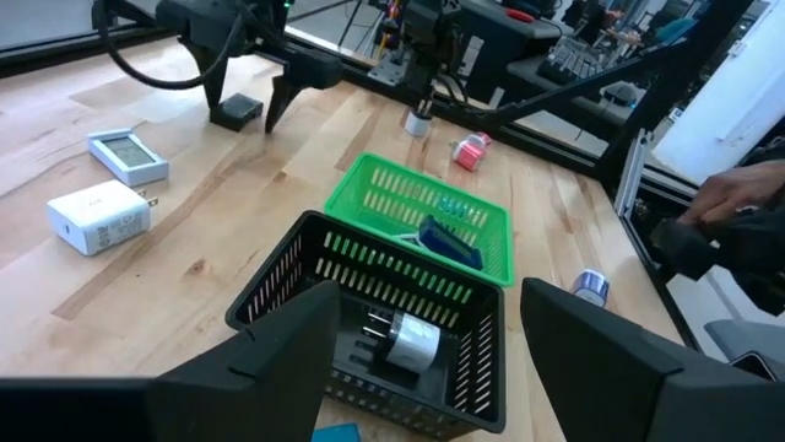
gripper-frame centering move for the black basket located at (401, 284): left by 0.7 cm / down by 8.6 cm
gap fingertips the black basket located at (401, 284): 18.6 cm
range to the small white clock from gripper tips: 31.3 cm
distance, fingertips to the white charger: 24.9 cm
